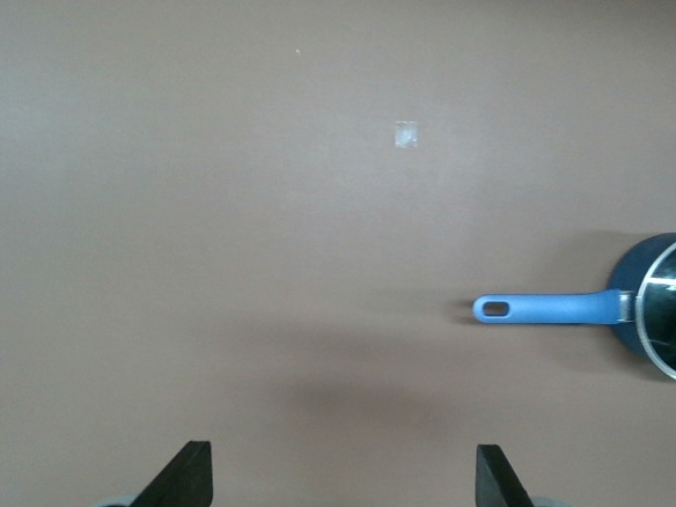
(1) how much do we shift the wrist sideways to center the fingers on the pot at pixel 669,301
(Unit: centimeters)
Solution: right by 32.1
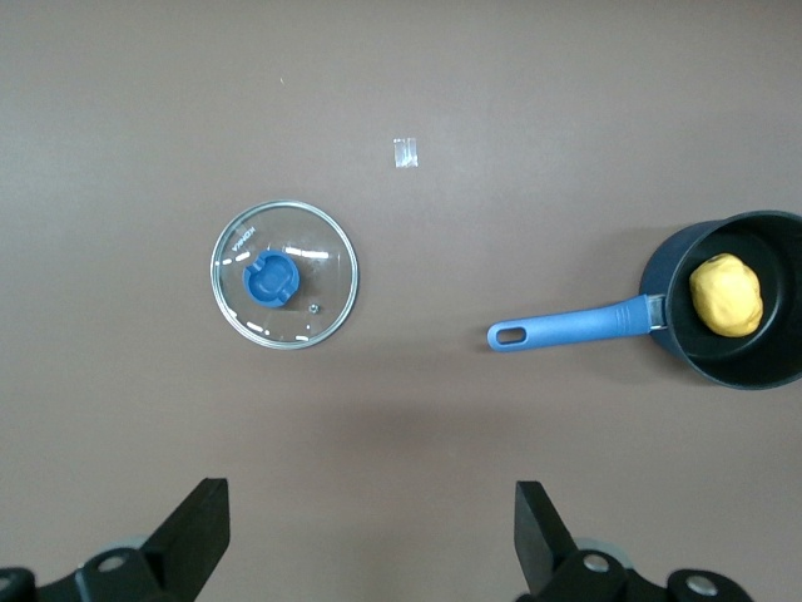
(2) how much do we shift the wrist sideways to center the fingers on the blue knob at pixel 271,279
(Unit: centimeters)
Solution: left by 13.0
